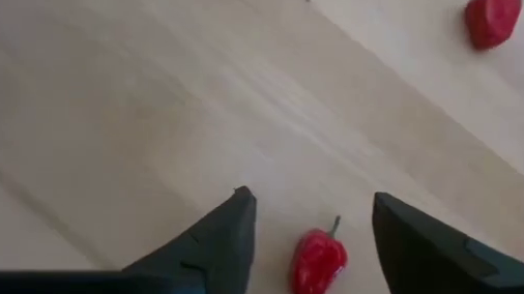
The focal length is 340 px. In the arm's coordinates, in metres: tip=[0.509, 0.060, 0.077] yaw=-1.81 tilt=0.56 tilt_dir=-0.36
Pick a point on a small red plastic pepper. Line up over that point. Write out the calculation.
Small red plastic pepper: pixel (320, 256)
Going straight down, the gripper lands at: (293, 207)
Error right in the image ~ 0.011 m
Error up in the image ~ -0.024 m
Image right, in the arm's axes = (cos(yaw), sin(yaw)) = (cos(-1.81), sin(-1.81)) = (-0.237, -0.972)
Image up, in the arm's axes = (-sin(yaw), cos(yaw)) = (0.972, -0.237)
Move = error right * image right + error up * image up = 0.011 * (-0.237, -0.972) + (-0.024) * (0.972, -0.237) = (-0.026, -0.005) m
New position = tip + move = (0.509, 0.060) + (-0.026, -0.005) = (0.483, 0.055) m
Length of the move = sqrt((-0.026)**2 + (-0.005)**2) = 0.026 m
Lined up already (within 0.02 m)? 0.026 >= 0.02, so no
